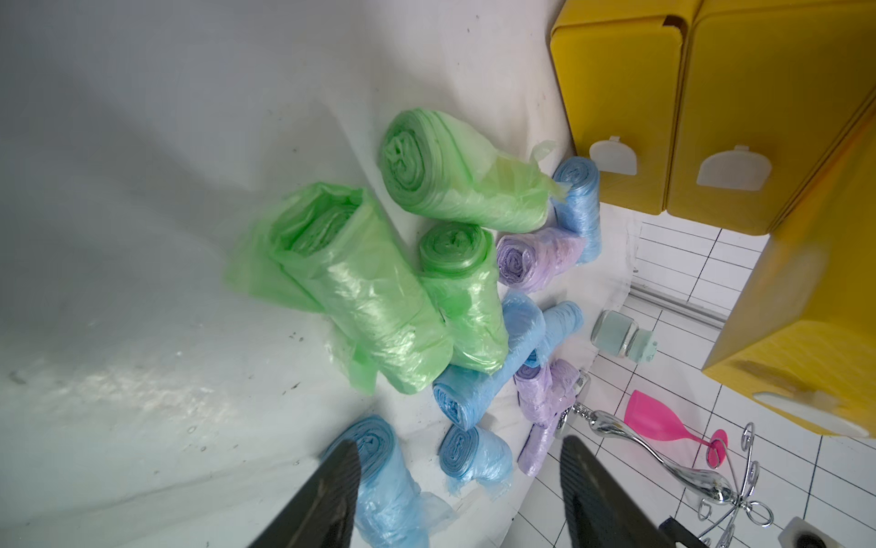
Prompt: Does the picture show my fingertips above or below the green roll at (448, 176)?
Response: Below

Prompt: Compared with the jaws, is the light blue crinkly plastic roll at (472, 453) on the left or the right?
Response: Right

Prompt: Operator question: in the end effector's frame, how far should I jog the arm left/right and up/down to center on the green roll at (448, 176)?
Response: Left 0.1 centimeters and up 6.7 centimeters

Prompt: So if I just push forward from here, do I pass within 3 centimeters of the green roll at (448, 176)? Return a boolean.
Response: False

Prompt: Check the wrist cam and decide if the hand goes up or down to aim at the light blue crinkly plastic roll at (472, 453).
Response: Down

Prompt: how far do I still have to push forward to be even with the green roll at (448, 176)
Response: 5.7 centimeters

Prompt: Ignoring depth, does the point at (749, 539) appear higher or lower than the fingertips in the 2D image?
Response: Lower

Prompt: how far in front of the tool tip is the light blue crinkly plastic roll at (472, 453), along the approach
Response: 10.3 centimeters

